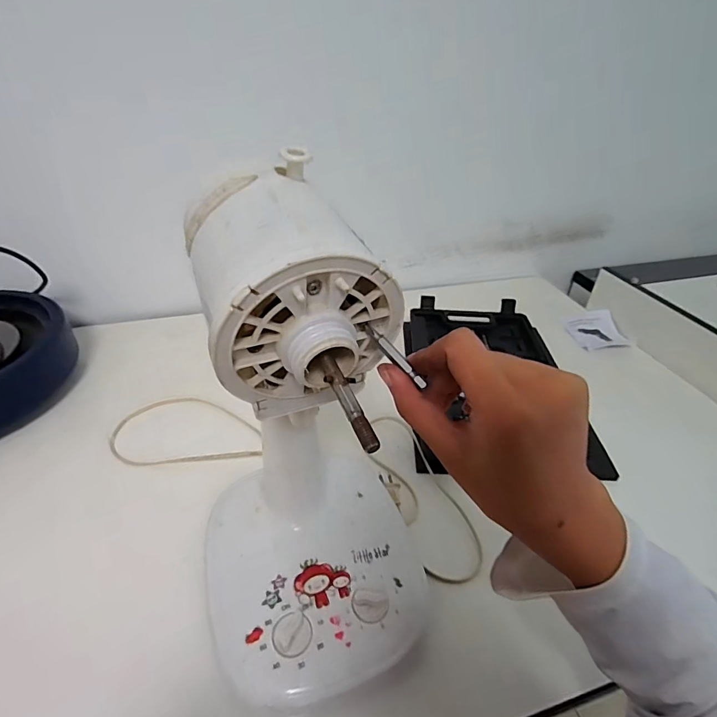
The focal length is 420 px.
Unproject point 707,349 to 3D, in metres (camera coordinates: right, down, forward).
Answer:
(0.551, -0.014, 0.660)

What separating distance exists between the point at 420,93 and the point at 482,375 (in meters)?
0.72

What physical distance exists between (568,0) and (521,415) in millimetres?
786

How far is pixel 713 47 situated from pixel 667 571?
1.15 m

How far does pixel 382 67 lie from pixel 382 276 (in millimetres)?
674

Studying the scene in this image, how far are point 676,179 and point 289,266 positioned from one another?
1.31 m

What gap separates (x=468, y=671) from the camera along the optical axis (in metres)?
0.39

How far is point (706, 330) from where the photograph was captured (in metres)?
0.64

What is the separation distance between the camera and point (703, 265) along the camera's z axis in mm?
1204

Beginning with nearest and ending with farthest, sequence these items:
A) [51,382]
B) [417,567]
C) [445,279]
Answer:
[417,567]
[51,382]
[445,279]

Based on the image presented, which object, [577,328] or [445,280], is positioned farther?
[445,280]

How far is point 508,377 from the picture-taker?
0.19 m

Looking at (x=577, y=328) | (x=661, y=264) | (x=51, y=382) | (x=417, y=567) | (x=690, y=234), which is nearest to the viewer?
(x=417, y=567)

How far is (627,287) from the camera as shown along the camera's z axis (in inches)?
29.69

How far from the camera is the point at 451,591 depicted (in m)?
0.41

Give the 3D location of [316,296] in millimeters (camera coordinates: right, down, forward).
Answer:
(-20, -31, 210)

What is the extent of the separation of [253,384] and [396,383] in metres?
0.08

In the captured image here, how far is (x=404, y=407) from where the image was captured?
0.22 meters

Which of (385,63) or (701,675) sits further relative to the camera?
(385,63)

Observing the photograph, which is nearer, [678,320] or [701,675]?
[701,675]

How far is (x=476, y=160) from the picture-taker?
79.0 centimetres

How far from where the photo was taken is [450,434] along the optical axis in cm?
21.2

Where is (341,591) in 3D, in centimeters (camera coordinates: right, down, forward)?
(-1.4, 19.7, 36.7)
